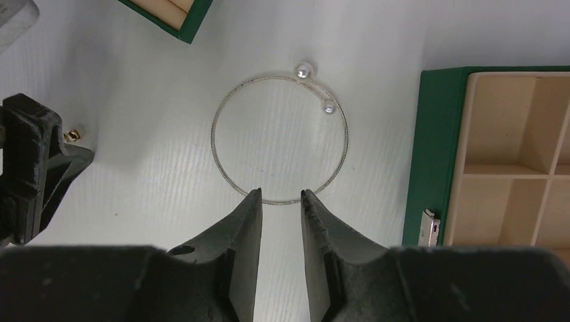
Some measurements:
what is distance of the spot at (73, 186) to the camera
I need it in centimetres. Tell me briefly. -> About 25 cm.
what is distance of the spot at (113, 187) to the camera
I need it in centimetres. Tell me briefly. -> About 25 cm.
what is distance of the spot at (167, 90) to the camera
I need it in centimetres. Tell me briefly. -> About 23 cm.
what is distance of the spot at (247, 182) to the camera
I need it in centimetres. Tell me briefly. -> About 25 cm.
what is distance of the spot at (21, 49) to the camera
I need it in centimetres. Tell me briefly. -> About 22 cm.
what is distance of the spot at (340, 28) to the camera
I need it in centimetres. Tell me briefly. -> About 22 cm.
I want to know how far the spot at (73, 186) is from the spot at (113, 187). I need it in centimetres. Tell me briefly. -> Roughly 4 cm.
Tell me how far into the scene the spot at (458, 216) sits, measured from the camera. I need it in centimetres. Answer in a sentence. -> I'd estimate 25 cm.
